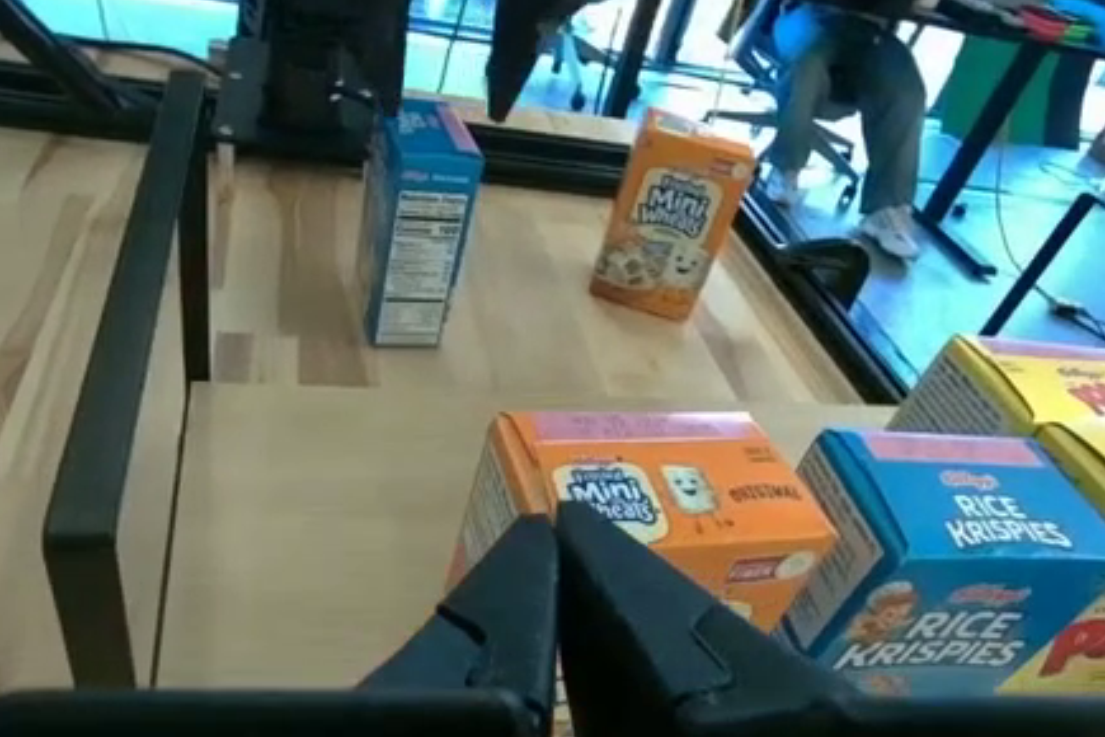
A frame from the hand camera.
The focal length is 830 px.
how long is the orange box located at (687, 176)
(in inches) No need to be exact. approx. 5 in
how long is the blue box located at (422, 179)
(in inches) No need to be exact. approx. 5 in
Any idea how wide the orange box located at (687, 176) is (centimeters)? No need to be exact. approx. 8 cm
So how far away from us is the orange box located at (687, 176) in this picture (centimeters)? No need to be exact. approx. 51 cm
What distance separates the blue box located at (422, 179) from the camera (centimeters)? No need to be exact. approx. 41 cm
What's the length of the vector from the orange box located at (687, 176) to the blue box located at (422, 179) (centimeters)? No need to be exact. approx. 19 cm
